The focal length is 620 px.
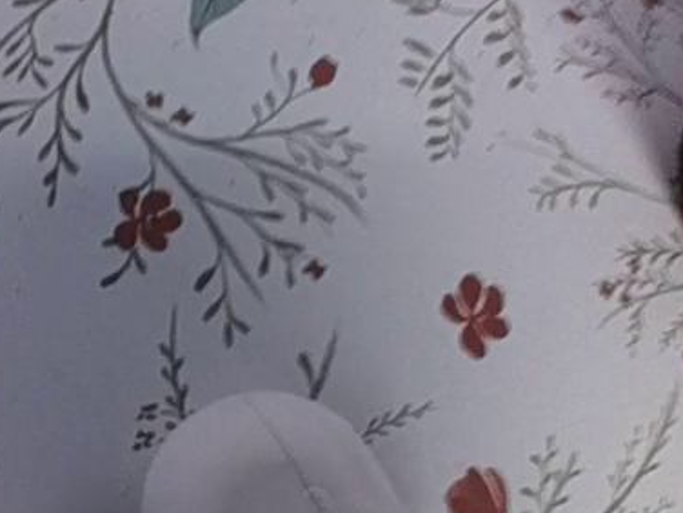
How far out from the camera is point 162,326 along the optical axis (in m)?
0.11

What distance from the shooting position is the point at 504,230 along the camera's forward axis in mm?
138

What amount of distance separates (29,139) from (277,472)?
0.261 ft

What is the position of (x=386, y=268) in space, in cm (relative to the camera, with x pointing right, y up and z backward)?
(0.9, -0.2, -12.6)

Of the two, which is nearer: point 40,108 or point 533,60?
point 40,108

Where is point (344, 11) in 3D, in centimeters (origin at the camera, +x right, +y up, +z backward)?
(0.2, 5.9, -14.3)

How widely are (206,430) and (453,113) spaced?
9.3 cm

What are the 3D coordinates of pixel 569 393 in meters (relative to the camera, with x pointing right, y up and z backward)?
(0.052, -0.030, -0.132)

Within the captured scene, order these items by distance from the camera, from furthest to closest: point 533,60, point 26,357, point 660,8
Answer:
point 660,8 > point 533,60 > point 26,357

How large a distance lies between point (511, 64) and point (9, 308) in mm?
132

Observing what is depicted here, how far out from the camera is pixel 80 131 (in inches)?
4.49

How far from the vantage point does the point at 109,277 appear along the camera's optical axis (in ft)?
0.35

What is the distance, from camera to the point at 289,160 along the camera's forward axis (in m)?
0.13

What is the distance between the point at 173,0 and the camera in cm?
12.9

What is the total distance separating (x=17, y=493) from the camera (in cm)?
9.2

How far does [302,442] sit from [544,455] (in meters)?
0.06

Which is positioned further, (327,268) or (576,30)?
(576,30)

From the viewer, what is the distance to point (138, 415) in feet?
0.34

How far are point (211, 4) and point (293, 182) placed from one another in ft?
0.16

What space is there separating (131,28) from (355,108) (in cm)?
5.3

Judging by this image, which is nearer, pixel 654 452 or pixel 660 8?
pixel 654 452

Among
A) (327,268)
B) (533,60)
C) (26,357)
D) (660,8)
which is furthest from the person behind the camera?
(660,8)

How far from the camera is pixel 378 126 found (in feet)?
0.45
